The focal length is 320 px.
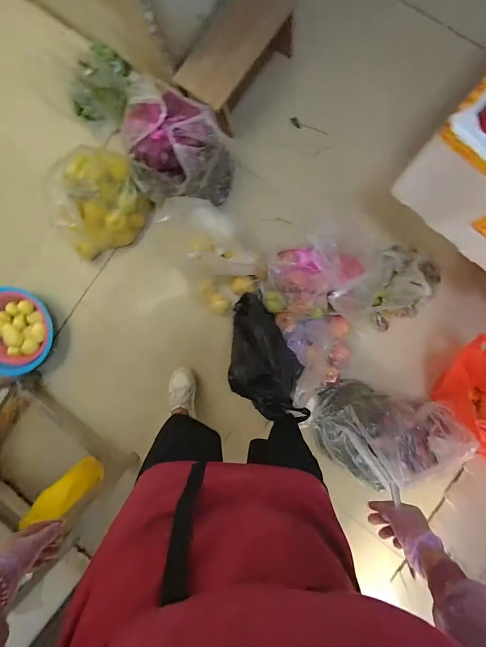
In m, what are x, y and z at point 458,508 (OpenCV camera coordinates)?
(0.724, 0.624, 1.063)

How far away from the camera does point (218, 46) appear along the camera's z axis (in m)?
1.12

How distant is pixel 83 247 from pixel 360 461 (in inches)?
50.19

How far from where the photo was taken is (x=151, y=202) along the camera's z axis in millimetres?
1184

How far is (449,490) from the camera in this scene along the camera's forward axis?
45.55 inches

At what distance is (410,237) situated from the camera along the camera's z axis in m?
1.20

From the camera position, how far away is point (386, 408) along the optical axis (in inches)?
45.53

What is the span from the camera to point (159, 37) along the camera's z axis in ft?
3.30

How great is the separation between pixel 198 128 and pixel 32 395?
1133mm

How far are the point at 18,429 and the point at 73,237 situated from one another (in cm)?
83.8

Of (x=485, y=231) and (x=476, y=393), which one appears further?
(x=476, y=393)

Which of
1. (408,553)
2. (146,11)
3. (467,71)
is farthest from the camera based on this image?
(467,71)

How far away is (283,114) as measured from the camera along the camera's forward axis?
4.065 feet

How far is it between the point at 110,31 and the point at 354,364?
1.49 meters

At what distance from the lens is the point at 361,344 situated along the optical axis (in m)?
1.14

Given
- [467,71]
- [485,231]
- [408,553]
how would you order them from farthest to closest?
1. [467,71]
2. [485,231]
3. [408,553]

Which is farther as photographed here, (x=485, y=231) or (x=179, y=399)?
(x=179, y=399)

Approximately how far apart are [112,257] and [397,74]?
130.2 cm

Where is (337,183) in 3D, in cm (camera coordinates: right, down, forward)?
(36.2, -53.5, 121.0)

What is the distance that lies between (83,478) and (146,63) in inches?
59.04

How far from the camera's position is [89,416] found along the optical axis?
129.9 centimetres

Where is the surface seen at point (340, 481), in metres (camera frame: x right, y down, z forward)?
(0.307, 0.498, 0.995)

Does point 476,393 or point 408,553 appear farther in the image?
point 476,393
